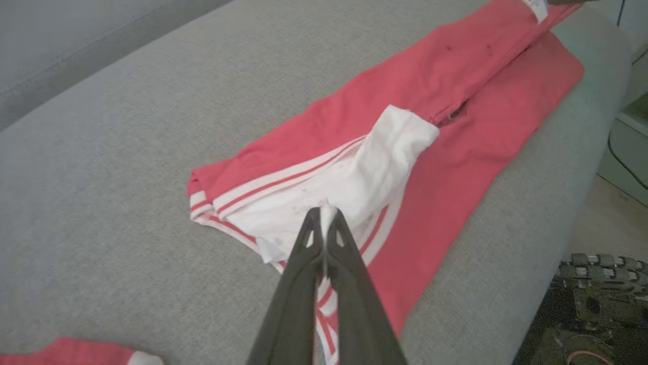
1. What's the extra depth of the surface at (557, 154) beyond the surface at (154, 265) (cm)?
My estimate is 8.0 cm.
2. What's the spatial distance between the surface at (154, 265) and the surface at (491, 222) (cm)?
Estimated: 25.9 cm.
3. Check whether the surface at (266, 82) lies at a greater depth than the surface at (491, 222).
yes
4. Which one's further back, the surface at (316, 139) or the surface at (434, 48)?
The surface at (434, 48), it's more distant.
